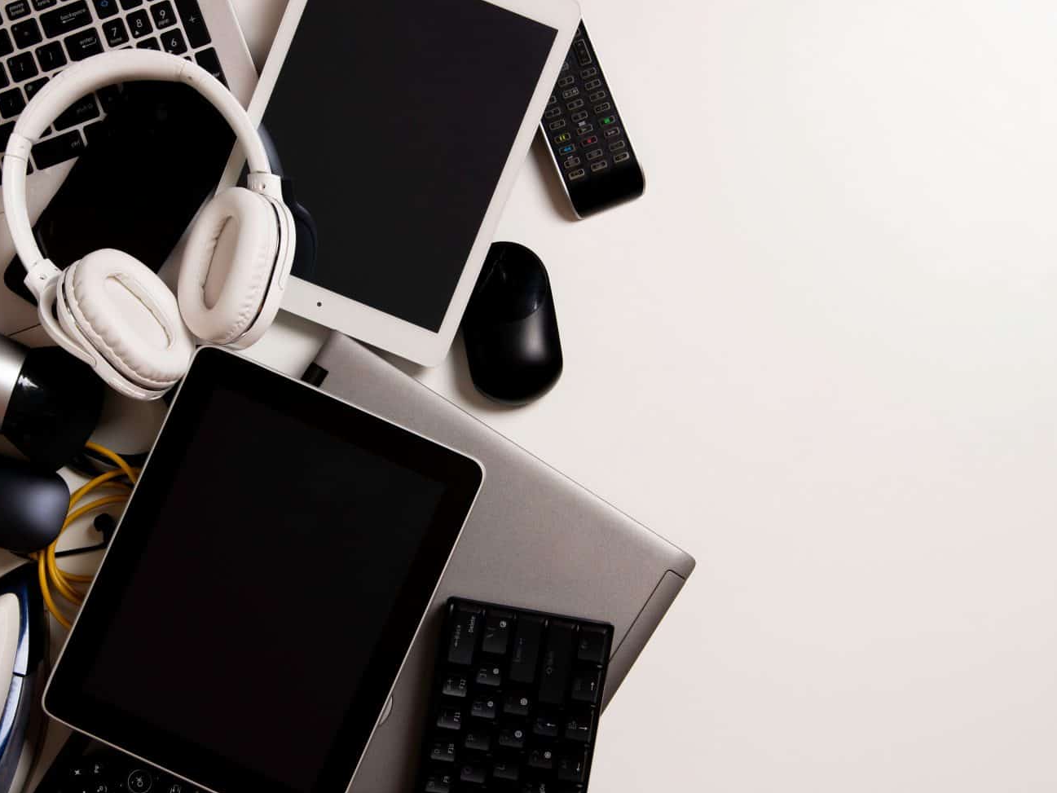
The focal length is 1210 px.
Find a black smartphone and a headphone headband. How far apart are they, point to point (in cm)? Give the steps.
Black smartphone: pixel (134, 179), depth ≈ 76.2 cm
Headphone headband: pixel (96, 81), depth ≈ 69.0 cm
Offset across the image ≈ 4.4 cm
Depth offset = 76.2 - 69.0 = 7.2 cm
Straight-line distance = √(offset across the image² + depth offset²) = √(4.4² + 7.2²) = 8.4 cm
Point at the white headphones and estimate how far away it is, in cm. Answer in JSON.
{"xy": [121, 282], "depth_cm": 69.9}
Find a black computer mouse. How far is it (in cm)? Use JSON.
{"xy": [512, 328], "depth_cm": 78.2}
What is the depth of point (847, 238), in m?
0.822
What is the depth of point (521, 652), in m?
0.749
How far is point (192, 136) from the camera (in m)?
0.768
